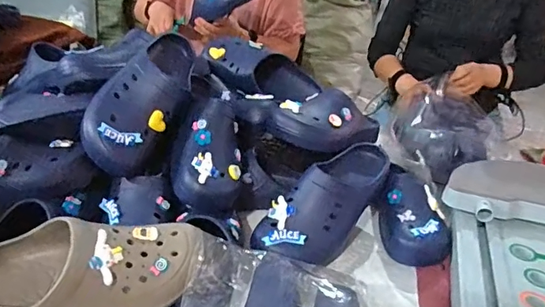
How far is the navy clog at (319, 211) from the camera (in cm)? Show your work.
Endpoints: (370, 143), (287, 256)
Physical size ≈ 23.0 cm
Size in the image = √((370 - 287)² + (256 - 143)²) = 140 px
Focal length ≈ 460 px
Depth = focal length · physical size / size in the image = 460 · 23.0 / 140 = 75.6 cm
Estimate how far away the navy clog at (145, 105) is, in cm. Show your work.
Endpoints: (178, 34), (105, 172)
Physical size ≈ 26.2 cm
Size in the image = √((178 - 105)² + (172 - 34)²) = 156 px
Depth = focal length · physical size / size in the image = 460 · 26.2 / 156 = 77.3 cm
